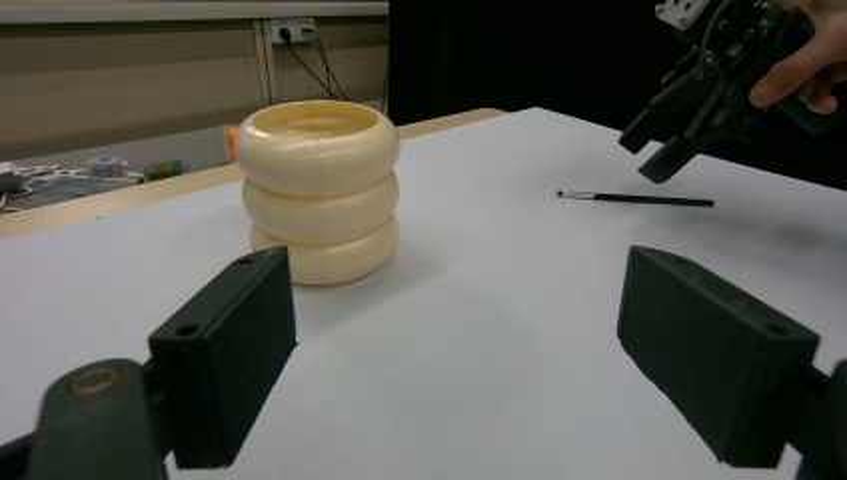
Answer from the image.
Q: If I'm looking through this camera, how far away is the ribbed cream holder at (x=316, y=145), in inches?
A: I'd estimate 9.4 inches.
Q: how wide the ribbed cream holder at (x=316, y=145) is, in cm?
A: Close to 9.7 centimeters.
